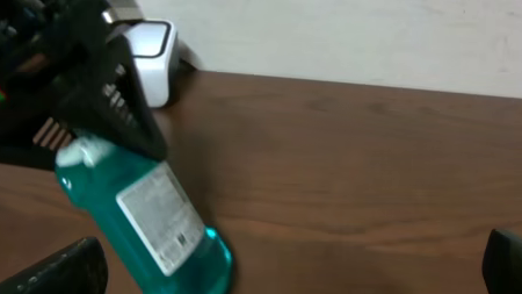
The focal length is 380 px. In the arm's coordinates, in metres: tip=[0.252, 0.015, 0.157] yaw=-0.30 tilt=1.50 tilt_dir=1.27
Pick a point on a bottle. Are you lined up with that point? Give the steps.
Bottle: at (122, 185)
Spot straight below the gripper: below the image
Gap right in the image ≈ -0.087 m
Gap up in the image ≈ 0.095 m
Image right, in the arm's axes = (cos(yaw), sin(yaw)) = (cos(-0.30), sin(-0.30)) = (0.955, -0.296)
Image up, in the arm's axes = (-sin(yaw), cos(yaw)) = (0.296, 0.955)
Move = gap right × image right + gap up × image up = -0.087 × (0.955, -0.296) + 0.095 × (0.296, 0.955) = (-0.055, 0.116) m
New position = tip + move = (0.252, 0.015) + (-0.055, 0.116) = (0.197, 0.131) m
Distance to move = √((-0.055)² + 0.116²) = 0.128 m
Lined up (within 0.02 m)? 0.128 ≥ 0.02, so no
